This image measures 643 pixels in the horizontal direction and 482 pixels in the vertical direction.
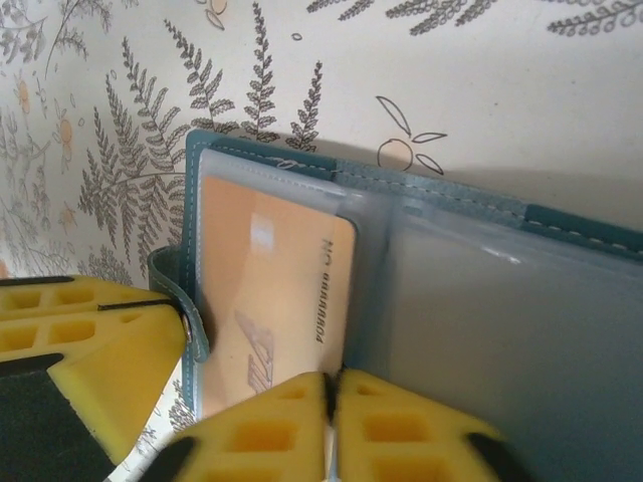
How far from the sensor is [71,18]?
0.170 m

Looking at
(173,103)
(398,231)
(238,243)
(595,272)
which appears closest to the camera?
(595,272)

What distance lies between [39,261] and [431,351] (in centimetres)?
25.9

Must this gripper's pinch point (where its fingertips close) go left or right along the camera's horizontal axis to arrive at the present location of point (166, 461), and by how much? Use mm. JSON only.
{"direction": "left", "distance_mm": 24}

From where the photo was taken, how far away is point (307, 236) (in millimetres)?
87

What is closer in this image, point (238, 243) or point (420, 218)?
point (420, 218)

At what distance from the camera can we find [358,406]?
7.2 centimetres

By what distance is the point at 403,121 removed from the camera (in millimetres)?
83

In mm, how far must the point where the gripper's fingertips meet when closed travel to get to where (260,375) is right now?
23

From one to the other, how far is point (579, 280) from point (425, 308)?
1.12 inches

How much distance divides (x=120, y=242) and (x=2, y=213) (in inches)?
7.07

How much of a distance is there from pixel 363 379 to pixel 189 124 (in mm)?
97

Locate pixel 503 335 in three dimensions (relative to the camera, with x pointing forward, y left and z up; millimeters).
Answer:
(72, -33, -18)

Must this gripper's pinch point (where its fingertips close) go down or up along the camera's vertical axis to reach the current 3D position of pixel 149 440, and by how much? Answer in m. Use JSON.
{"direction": "down", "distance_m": 0.060}

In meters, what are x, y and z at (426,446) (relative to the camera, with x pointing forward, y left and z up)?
(0.060, -0.016, -0.031)

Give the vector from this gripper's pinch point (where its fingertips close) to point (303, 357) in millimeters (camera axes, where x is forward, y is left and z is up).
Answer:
(1, 6, 7)

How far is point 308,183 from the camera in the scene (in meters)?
0.087

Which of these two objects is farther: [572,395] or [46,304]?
[46,304]

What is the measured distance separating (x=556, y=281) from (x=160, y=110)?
0.133 meters

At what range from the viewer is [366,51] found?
0.283 ft

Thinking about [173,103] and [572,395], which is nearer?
[572,395]

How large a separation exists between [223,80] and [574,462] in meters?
0.124

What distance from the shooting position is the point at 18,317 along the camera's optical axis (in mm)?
105

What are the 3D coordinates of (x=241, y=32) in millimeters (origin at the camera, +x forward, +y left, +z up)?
(109, 23, 58)

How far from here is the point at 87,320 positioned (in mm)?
105

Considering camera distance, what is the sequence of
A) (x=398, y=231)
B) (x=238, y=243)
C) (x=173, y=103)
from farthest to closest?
(x=173, y=103)
(x=238, y=243)
(x=398, y=231)

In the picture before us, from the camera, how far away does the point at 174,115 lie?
0.133m
